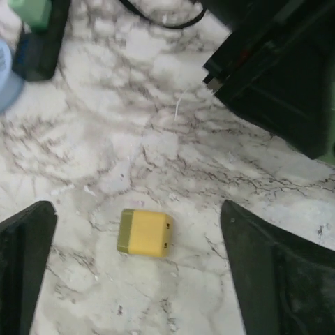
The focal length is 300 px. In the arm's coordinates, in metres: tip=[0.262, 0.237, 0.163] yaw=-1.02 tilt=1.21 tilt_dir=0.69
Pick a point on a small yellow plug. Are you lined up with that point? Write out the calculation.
Small yellow plug: pixel (145, 232)
Spot straight below the gripper: (197, 236)
Error right in the image ≈ -0.043 m
Error up in the image ≈ 0.003 m
Image right, in the arm's axes = (cos(yaw), sin(yaw)) = (cos(-1.02), sin(-1.02)) = (0.523, -0.852)
Image up, in the arm's axes = (-sin(yaw), cos(yaw)) = (0.852, 0.523)
Move = error right × image right + error up × image up = -0.043 × (0.523, -0.852) + 0.003 × (0.852, 0.523) = (-0.020, 0.038) m
New position = tip + move = (0.262, 0.237) + (-0.020, 0.038) = (0.242, 0.275) m
Distance to move = √((-0.020)² + 0.038²) = 0.043 m
Lined up (within 0.02 m)? 0.043 ≥ 0.02, so no
